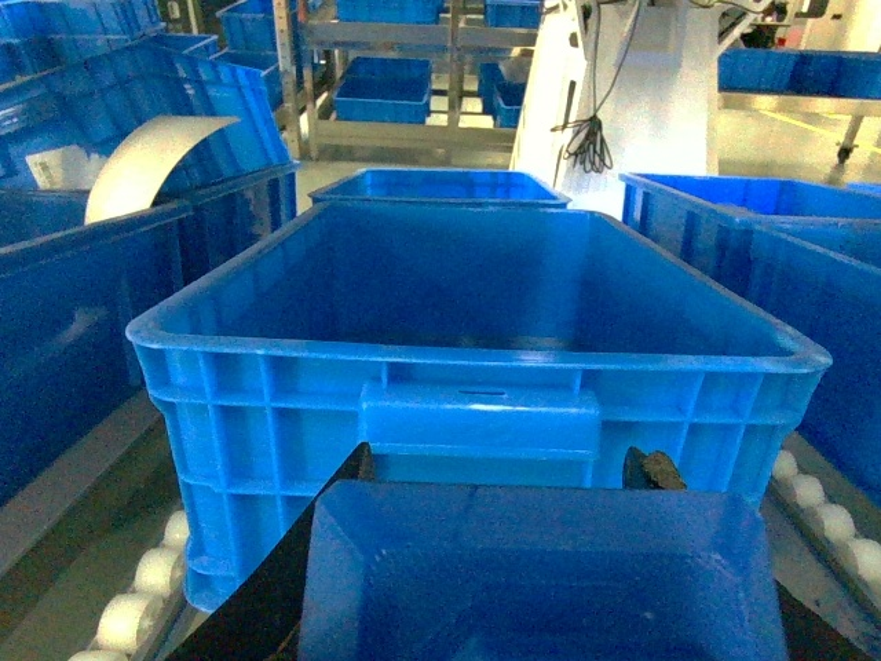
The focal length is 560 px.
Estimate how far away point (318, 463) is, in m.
0.26
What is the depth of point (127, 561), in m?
0.35
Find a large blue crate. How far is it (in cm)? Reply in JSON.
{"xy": [487, 336], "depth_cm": 66.2}
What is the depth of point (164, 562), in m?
0.34
